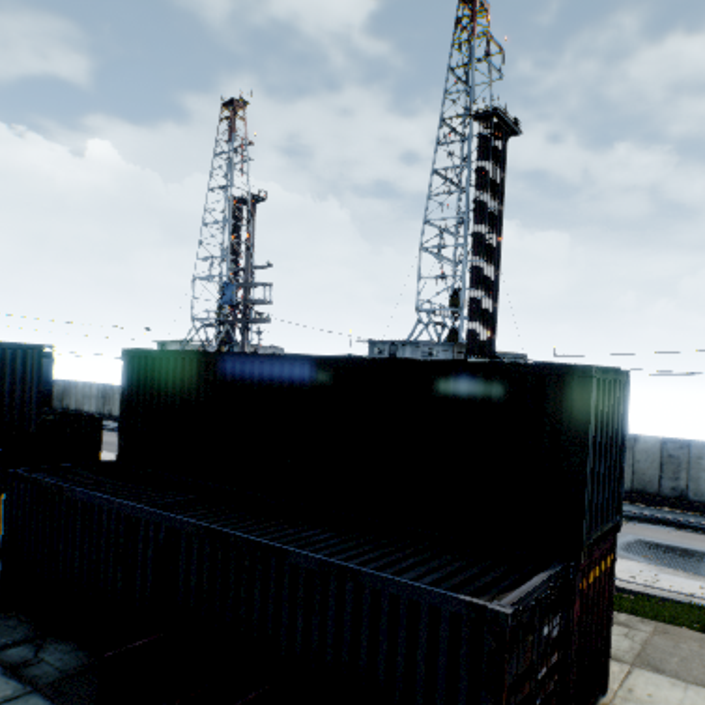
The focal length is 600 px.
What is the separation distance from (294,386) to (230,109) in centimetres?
6534

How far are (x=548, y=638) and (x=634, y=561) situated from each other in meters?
13.1

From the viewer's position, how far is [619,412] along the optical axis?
10.4 meters

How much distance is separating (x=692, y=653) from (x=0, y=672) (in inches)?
542

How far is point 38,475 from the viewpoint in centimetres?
1418

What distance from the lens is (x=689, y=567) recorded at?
62.9 ft

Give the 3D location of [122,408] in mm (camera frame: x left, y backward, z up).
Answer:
(6043, -16138, -1540)

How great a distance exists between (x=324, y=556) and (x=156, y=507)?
4.19 m

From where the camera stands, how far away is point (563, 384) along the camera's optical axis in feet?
30.1

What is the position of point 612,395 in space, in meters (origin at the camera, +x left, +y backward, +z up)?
(-4.44, -9.93, -0.76)

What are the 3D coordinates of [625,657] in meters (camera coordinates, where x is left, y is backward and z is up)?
(-5.79, -12.06, -6.47)

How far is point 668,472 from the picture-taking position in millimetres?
27826

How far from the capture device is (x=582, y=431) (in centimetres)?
889

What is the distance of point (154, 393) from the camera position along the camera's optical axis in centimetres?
1544

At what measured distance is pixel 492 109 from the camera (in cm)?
4346

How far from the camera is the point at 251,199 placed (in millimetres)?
70195
